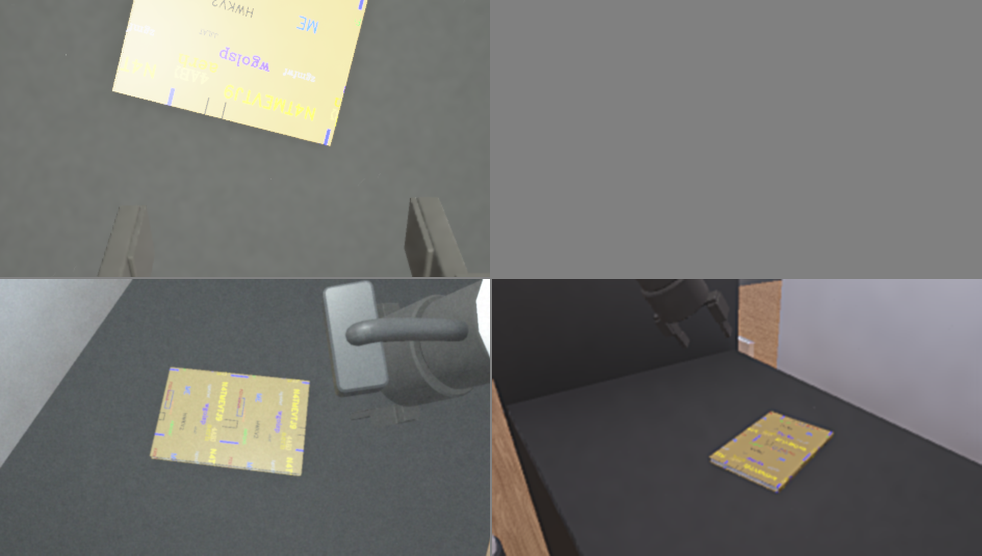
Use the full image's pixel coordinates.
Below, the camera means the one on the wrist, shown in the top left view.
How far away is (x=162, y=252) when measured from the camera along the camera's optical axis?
1.392 feet

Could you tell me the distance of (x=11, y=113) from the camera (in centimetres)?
38.8

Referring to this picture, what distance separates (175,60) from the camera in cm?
40.5

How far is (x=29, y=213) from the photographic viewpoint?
396 mm

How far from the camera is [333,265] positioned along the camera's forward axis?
0.465 metres

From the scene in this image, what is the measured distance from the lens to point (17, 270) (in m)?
0.396

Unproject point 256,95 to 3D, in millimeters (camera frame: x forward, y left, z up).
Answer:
(424, -8, 29)

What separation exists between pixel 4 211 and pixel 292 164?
198 millimetres

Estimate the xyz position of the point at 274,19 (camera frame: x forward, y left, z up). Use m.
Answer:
(0.423, -0.021, 0.081)

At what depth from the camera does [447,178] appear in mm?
489

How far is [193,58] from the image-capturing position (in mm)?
408
